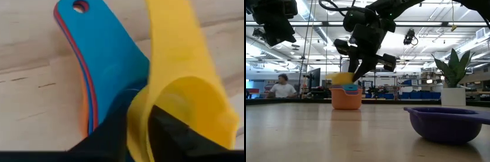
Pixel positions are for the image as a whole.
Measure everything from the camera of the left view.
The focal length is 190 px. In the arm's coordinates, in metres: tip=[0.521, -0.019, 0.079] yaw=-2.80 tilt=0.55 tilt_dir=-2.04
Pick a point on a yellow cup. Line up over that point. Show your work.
Yellow cup: pixel (186, 89)
Spot straight below the gripper: (98, 98)
Gap right in the picture ≈ 0.029 m
Gap up in the picture ≈ 0.012 m
Picture right, in the arm's axes = (cos(yaw), sin(yaw)) = (cos(-2.80), sin(-2.80)) = (-0.942, -0.335)
Picture up, in the arm's axes = (-sin(yaw), cos(yaw)) = (0.335, -0.942)
Move = gap right · picture right + gap up · picture up = 0.029 · (-0.942, -0.335) + 0.012 · (0.335, -0.942) = (-0.023, -0.021) m
Goal = tip + move = (0.521, -0.019) + (-0.023, -0.021) = (0.498, -0.040) m
Distance to move = √((-0.023)² + (-0.021)²) = 0.031 m
Lined up already (within 0.02 m)? 0.031 ≥ 0.02, so no
